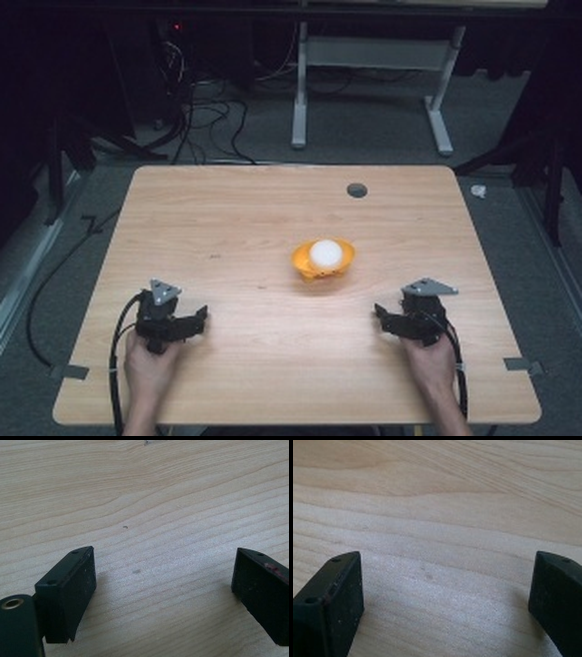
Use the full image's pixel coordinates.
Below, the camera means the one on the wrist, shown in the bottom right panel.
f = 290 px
(1) Work out how far the point at [436, 503] is from the point at [393, 462]. [inches] Answer in JSON.
Solution: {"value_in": 1.3}
(2) What's the z-distance of the point at [393, 462] from the camera, in inches? Answer in JSON.
Solution: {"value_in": 5.7}
(3) Please verify whether the lens is less than 9.9 inches from the point at [463, 473]. Answer in JSON.
Solution: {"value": true}
(4) Roughly how far is the point at [459, 462] from the point at [463, 473] in the actual scene, in inches? Answer in JSON.
Solution: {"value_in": 0.3}
